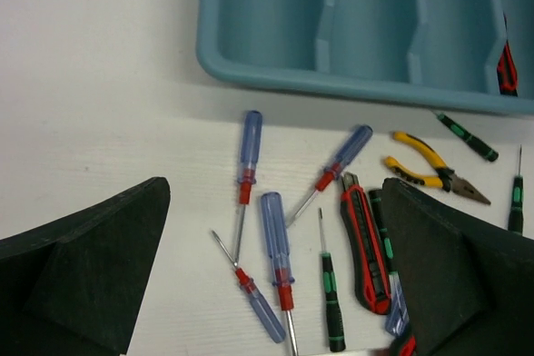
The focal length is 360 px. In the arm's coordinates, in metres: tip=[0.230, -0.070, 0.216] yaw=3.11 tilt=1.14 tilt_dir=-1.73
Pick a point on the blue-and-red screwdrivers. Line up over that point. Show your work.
Blue-and-red screwdrivers: at (247, 163)
Going straight down, the gripper lands at: (220, 212)
Offset right in the picture ≈ 0.025 m
Offset up in the picture ≈ 0.051 m
Picture right, in the arm's axes = (cos(yaw), sin(yaw)) = (cos(3.11), sin(3.11)) = (-1.000, 0.032)
Picture up, in the arm's axes = (-sin(yaw), cos(yaw)) = (-0.032, -1.000)
Move = offset right * picture right + offset up * picture up = 0.025 * (-1.000, 0.032) + 0.051 * (-0.032, -1.000) = (-0.027, -0.050) m
Goal = tip + move = (0.230, -0.070) + (-0.027, -0.050) = (0.203, -0.120) m
Length of the move = sqrt((-0.027)^2 + (-0.050)^2) = 0.057 m
Lined up already (within 0.02 m)? 0.057 >= 0.02, so no
